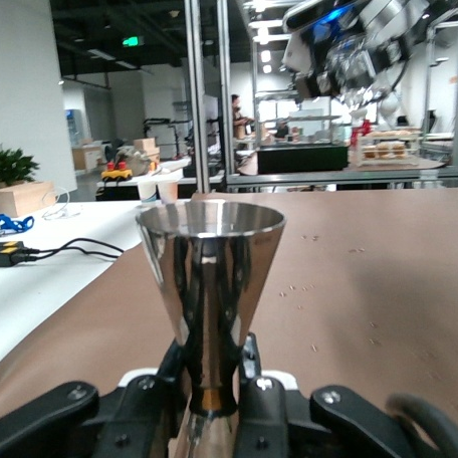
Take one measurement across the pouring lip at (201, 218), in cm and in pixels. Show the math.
Physical span ≈ 4.7 cm
Endpoints: (136, 218), (285, 218)
Apparent span = 285 - 136 = 149 px
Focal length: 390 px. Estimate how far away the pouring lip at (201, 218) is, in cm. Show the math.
Distance = focal length × physical span / apparent span = 390 × 4.7 / 149 = 12.3 cm
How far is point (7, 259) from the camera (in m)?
0.798
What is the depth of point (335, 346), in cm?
43.7
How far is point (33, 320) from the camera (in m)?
0.546
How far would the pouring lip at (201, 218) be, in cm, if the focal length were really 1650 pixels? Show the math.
Distance = focal length × physical span / apparent span = 1650 × 4.7 / 149 = 52.0 cm
